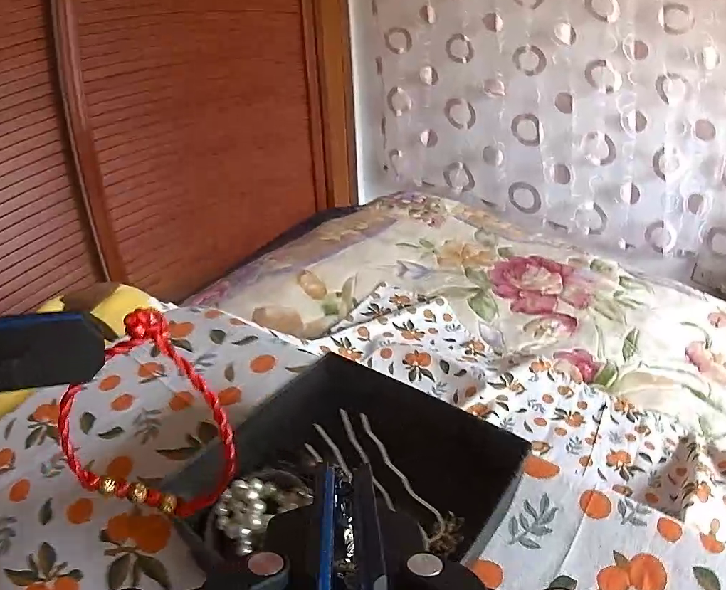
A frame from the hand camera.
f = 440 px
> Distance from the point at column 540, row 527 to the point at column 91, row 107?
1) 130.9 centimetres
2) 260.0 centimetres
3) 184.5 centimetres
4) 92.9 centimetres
4)
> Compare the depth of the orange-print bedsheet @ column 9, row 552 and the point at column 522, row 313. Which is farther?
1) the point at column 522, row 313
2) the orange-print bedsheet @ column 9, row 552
1)
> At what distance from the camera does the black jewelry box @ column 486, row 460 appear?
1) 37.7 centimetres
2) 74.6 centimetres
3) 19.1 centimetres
3)
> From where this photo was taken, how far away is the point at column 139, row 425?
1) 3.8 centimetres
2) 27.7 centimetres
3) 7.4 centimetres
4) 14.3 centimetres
2)
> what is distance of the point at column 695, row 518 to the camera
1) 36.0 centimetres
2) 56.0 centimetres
1)
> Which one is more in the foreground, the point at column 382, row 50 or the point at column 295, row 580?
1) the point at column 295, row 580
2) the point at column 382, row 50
1)
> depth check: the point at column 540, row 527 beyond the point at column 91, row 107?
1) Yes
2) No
2)
